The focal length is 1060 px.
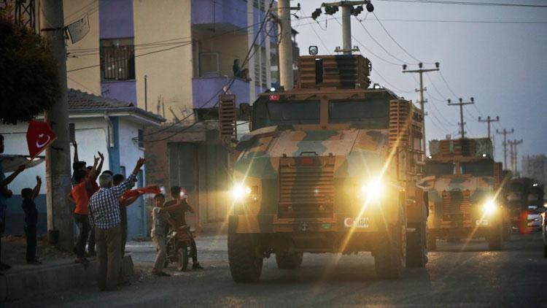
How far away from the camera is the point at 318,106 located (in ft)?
60.5

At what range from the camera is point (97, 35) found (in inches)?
1725

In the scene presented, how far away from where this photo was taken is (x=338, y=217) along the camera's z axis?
16.1 metres

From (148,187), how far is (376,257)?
12.4 feet

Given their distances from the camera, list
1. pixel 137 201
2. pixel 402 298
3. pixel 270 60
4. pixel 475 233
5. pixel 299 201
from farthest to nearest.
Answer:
pixel 270 60 → pixel 137 201 → pixel 475 233 → pixel 299 201 → pixel 402 298

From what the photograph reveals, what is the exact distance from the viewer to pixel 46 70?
1762 cm

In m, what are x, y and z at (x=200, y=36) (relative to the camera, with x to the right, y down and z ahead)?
(-3.10, -4.99, 44.66)

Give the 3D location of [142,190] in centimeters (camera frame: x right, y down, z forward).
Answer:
(-194, 53, 1560)

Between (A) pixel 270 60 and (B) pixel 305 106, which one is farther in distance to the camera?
(A) pixel 270 60

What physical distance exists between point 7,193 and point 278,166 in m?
4.15

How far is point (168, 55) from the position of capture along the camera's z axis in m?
43.3

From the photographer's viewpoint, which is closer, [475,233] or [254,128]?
[254,128]

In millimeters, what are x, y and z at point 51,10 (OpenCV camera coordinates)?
(-3950, -2549, 18766)

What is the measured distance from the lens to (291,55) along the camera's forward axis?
31.2 meters

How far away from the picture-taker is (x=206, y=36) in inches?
1777

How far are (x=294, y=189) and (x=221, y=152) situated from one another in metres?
30.1

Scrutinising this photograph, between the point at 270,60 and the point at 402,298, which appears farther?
the point at 270,60

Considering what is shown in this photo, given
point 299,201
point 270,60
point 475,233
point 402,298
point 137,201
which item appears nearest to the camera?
point 402,298

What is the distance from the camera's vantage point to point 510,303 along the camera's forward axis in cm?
1280

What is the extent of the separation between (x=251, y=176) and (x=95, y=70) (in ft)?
94.7

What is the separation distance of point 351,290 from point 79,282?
15.6 feet

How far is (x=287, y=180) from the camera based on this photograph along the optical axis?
645 inches

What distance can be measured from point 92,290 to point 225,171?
30.3 meters
